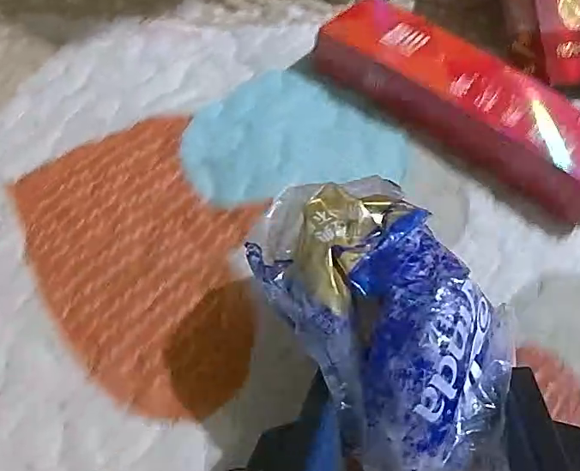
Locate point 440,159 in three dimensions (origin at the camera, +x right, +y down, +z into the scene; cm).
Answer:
(5.9, -3.1, 20.2)

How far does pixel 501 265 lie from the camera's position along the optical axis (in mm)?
178

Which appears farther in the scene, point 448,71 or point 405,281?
point 448,71

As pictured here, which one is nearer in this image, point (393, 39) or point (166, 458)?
point (166, 458)

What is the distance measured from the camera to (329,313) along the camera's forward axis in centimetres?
10.5

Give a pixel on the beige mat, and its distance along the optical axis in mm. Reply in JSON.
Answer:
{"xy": [1, 87], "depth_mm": 214}

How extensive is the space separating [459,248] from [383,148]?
0.051m

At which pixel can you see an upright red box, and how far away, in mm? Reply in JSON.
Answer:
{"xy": [558, 10], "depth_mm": 209}

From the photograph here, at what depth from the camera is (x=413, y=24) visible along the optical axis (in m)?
0.204

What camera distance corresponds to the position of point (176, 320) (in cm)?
16.3

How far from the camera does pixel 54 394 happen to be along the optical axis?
149 millimetres

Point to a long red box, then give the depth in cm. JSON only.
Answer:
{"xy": [473, 105], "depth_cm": 18.7}

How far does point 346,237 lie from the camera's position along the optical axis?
0.367 ft

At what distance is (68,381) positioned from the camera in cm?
15.1

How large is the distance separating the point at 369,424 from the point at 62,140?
0.166 m

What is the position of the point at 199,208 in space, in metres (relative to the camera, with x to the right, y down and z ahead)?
(-0.032, -0.009, 0.184)

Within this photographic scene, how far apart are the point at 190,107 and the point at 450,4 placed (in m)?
0.151

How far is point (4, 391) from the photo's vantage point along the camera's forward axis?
147 mm

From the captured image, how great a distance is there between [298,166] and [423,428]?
0.405 feet

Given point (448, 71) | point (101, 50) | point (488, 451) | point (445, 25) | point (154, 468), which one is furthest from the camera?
point (445, 25)
